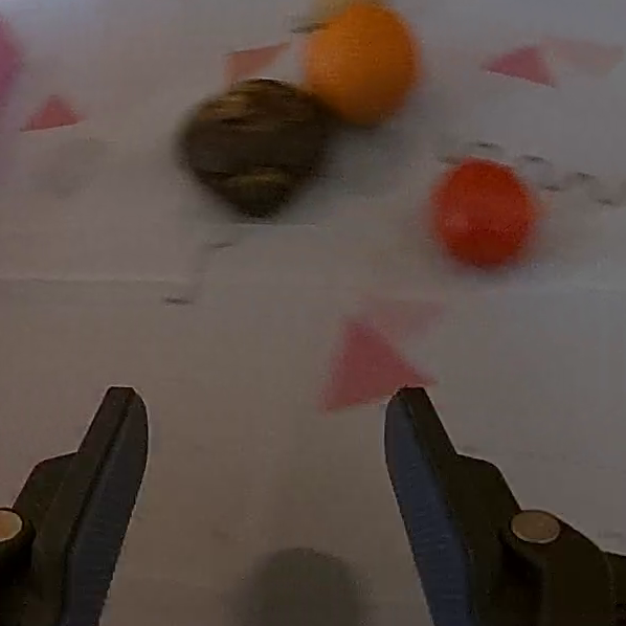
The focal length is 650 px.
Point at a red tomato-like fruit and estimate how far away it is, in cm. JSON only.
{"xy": [486, 213], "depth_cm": 15.4}
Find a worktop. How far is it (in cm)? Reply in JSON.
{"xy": [594, 338], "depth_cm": 14.5}
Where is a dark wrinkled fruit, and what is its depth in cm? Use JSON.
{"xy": [259, 144], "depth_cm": 18.2}
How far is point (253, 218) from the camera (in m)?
0.193
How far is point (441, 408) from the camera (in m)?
0.145
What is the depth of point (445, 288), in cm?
16.5
